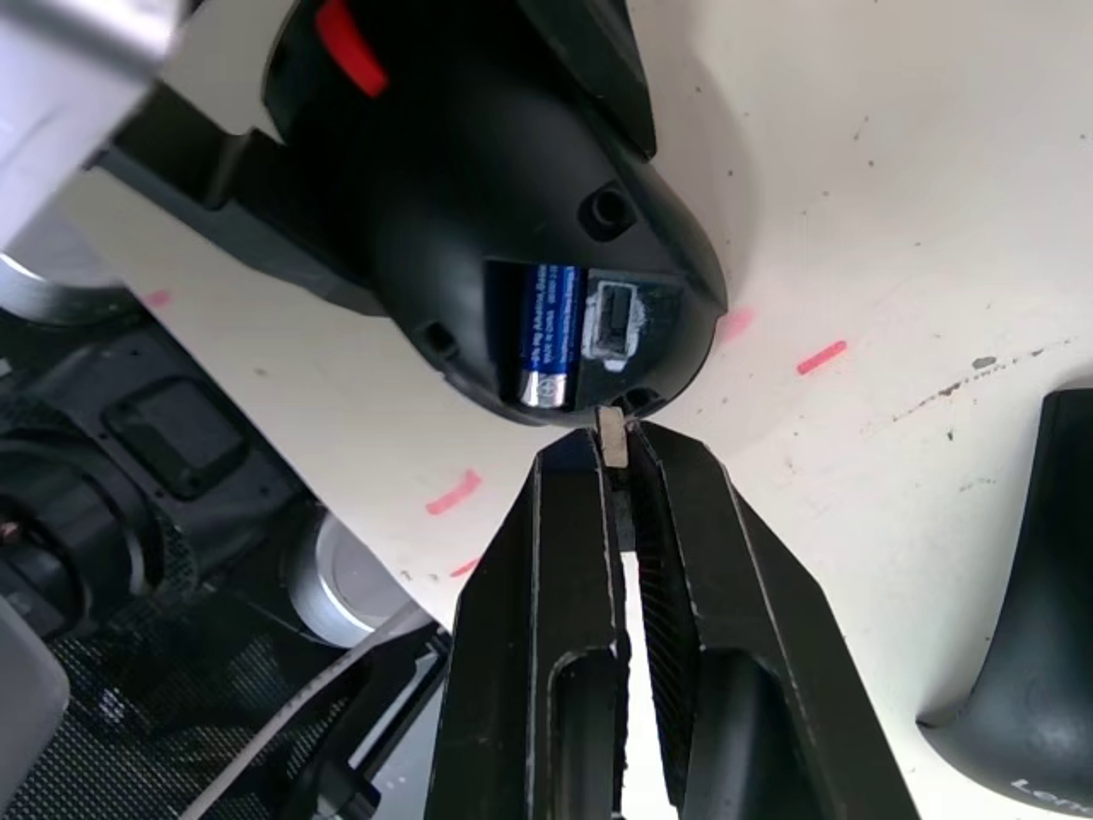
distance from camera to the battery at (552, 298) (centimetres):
13
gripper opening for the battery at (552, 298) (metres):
0.01
